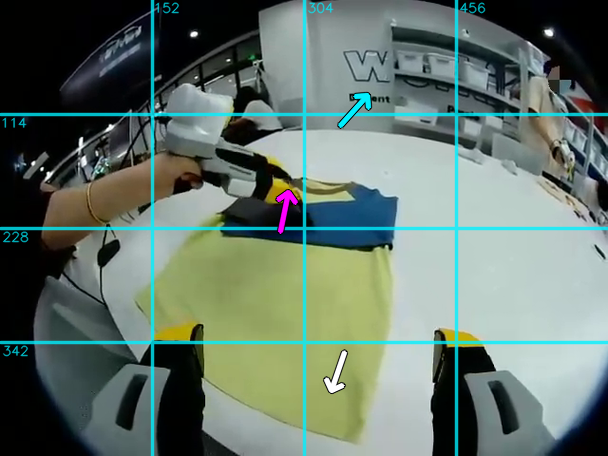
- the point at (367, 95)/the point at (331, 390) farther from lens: The point at (367, 95).
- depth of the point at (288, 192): 0.249 metres.
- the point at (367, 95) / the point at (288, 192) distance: 2.596 metres.
